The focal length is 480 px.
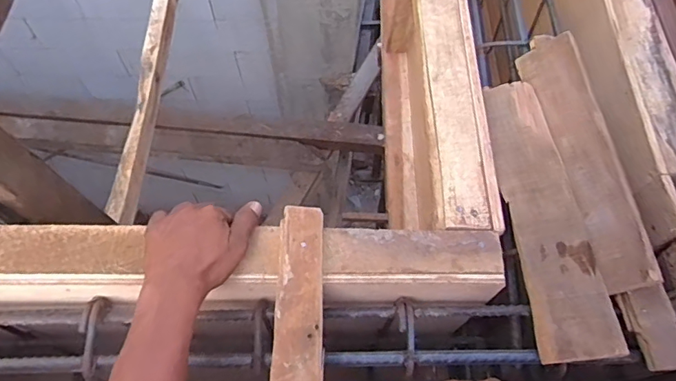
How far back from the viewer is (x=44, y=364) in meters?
0.483

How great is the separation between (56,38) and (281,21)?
106.9 centimetres

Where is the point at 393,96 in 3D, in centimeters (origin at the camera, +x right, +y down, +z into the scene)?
(12.0, -20.6, 104.6)

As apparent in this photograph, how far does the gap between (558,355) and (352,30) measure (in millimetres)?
1947

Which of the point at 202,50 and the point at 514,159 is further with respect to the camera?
the point at 202,50

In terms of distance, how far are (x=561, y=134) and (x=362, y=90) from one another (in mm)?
1777

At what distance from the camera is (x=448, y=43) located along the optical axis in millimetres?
643

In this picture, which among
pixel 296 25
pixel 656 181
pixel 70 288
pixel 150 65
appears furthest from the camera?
pixel 296 25

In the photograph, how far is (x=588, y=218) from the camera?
0.527 metres

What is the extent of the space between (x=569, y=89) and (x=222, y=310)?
1.596 feet

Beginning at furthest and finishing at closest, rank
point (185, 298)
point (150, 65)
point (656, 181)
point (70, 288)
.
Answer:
point (150, 65)
point (656, 181)
point (70, 288)
point (185, 298)

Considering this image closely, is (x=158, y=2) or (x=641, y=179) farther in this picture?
(x=158, y=2)

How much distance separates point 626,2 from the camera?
0.668 metres

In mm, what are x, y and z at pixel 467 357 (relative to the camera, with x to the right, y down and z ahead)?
(132, 170, 490)

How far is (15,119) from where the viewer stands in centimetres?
208.8

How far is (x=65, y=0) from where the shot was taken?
6.713 ft

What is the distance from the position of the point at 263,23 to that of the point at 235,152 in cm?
59.7

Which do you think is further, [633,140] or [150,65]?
[150,65]

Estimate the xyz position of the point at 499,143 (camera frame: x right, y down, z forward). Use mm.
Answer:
(197, -58, 586)

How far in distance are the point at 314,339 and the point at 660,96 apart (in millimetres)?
506

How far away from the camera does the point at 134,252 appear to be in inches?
19.64

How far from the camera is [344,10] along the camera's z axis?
82.41 inches

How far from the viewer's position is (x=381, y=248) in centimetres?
50.4
